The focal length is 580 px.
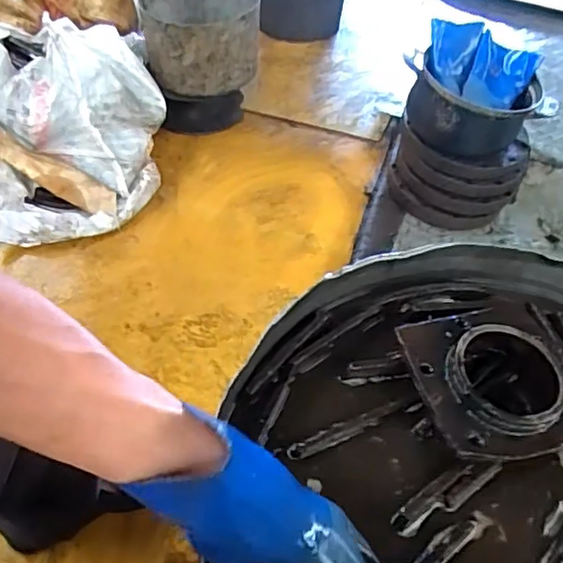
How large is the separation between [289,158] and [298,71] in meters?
0.412

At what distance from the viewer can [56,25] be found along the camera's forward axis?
1.187 m

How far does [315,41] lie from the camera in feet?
6.064

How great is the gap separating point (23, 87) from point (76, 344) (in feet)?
3.138

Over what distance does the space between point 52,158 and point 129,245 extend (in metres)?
0.240

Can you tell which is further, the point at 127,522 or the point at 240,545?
the point at 127,522

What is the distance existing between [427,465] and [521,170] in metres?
0.867

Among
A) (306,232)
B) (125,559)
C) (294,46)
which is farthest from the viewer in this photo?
(294,46)

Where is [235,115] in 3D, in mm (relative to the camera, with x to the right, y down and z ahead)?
(-126, -438, 1510)

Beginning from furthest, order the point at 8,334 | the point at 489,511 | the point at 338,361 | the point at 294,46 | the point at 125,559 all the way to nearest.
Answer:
the point at 294,46, the point at 125,559, the point at 338,361, the point at 489,511, the point at 8,334

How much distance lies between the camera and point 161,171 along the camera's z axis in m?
1.366

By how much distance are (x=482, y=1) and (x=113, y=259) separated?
161.9 centimetres

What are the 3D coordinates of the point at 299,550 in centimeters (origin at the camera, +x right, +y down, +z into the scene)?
(1.0, 17.1, 37.6)

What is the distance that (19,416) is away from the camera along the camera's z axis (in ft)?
1.181

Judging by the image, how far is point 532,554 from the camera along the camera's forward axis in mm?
514

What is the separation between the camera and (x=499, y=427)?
54.5 centimetres

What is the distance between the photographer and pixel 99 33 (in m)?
1.265

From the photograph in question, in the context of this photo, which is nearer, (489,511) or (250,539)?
(250,539)

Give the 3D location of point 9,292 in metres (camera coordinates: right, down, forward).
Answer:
(-0.178, 0.007, 0.367)

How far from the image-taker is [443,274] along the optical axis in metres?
0.698

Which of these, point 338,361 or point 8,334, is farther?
point 338,361

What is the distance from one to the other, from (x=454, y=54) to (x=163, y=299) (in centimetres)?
75.1

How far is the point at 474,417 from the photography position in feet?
1.811
